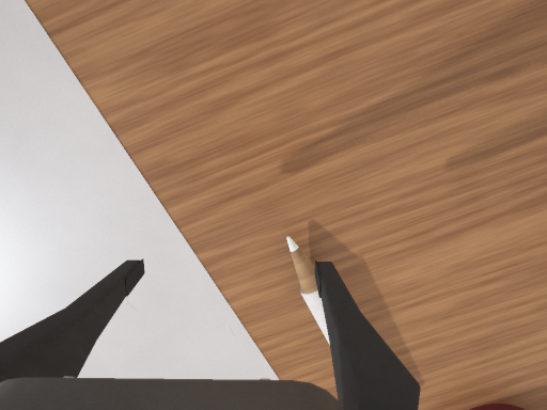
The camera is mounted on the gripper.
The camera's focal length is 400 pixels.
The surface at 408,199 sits 0.196m from the camera.
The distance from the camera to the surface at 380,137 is 0.187m.
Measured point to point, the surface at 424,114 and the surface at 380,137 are 0.022m apart.
